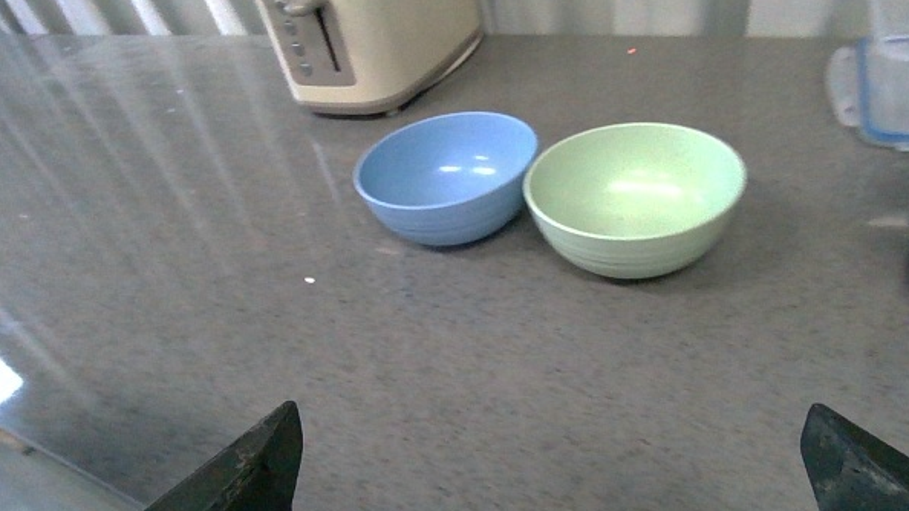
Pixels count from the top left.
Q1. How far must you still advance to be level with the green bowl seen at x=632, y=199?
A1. 32.5 cm or so.

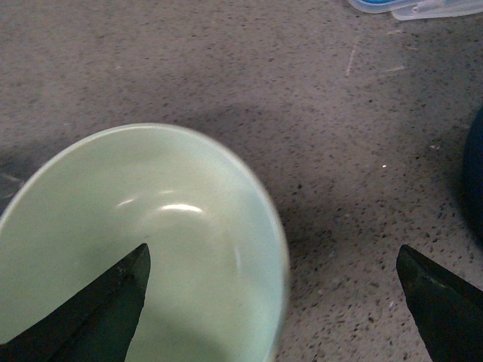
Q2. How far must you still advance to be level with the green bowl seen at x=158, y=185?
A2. 5.4 cm or so.

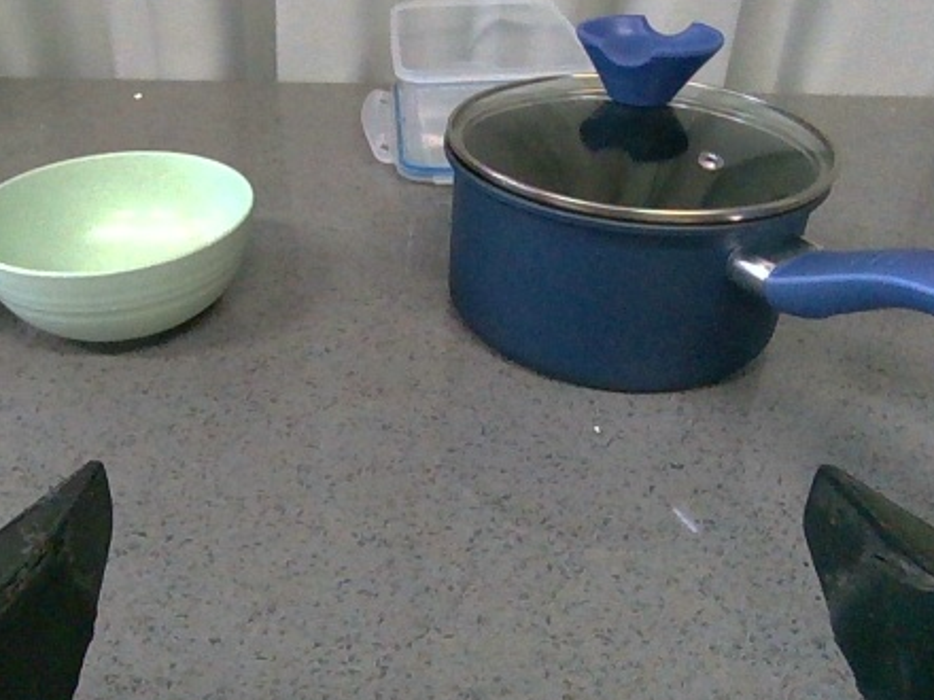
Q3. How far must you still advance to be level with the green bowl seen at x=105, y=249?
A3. 32.1 cm or so.

